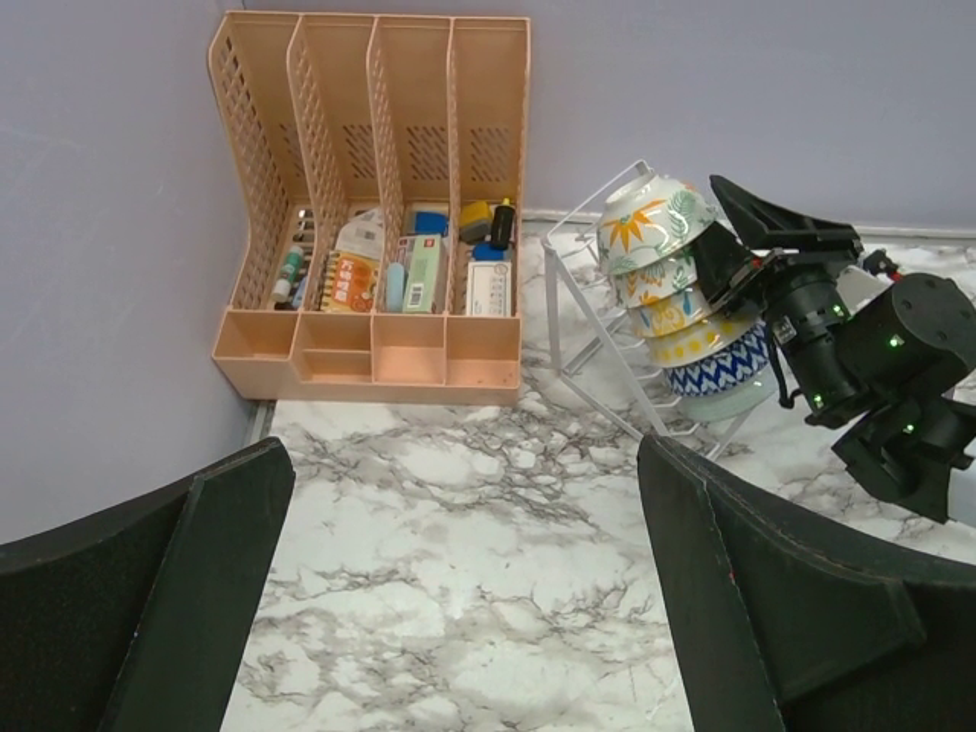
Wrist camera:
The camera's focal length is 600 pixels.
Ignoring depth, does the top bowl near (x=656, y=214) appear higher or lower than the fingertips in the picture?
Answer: In the picture, the top bowl near (x=656, y=214) appears higher than the fingertips.
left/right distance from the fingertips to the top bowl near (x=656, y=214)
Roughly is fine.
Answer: I need to move sideways to line up with the top bowl near (x=656, y=214), and the move is 15 cm to the right.
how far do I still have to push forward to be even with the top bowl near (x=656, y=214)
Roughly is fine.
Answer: Measured along the approach axis, the fingertips are short of the top bowl near (x=656, y=214) by 35 cm.
